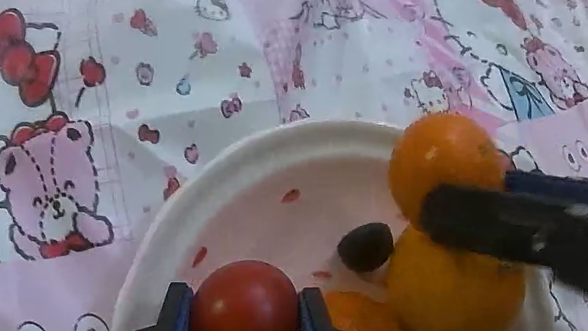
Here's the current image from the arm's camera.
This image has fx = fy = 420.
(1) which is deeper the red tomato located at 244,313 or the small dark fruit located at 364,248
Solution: The small dark fruit is the farther one.
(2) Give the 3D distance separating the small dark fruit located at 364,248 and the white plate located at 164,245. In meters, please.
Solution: That's roughly 0.080m.
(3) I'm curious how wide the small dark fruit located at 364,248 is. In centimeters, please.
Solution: Something like 2.4cm.
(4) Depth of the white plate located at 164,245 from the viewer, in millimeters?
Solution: It's about 142mm away.
